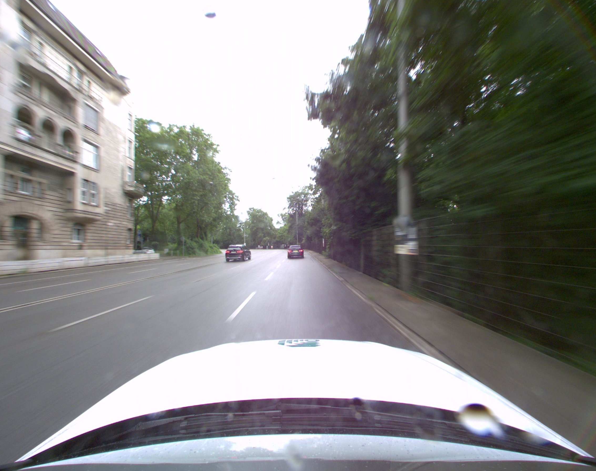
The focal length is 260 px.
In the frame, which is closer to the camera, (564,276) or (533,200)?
(533,200)

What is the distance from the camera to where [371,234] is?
38.0 ft

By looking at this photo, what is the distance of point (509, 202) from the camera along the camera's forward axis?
12.3ft

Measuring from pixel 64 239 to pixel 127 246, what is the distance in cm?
785

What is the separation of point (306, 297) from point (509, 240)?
4.84 metres

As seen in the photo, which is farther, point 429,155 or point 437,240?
point 437,240

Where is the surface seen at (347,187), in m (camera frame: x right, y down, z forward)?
(2.24, -2.13, 11.56)

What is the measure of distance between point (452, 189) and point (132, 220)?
3369 cm

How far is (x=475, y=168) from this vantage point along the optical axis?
4.01 metres

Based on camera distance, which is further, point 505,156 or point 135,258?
point 135,258

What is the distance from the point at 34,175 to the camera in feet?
62.1

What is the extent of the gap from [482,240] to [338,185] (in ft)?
21.2

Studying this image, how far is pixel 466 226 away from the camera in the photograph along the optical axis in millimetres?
4939

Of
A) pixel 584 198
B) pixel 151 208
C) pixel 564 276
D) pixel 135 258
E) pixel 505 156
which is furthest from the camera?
pixel 151 208

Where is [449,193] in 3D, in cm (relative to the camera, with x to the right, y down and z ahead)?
(285, -76, 483)

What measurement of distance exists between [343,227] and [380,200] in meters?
2.04

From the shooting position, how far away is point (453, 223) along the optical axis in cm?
501

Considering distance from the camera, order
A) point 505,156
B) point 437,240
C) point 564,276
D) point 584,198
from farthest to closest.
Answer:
1. point 437,240
2. point 505,156
3. point 564,276
4. point 584,198

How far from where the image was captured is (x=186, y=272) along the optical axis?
577 inches

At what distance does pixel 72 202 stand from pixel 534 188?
1106 inches

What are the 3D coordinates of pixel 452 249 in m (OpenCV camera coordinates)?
(3.98, 0.35, 6.59)

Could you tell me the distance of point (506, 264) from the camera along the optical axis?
18.8ft

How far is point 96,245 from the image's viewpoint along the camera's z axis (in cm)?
2441
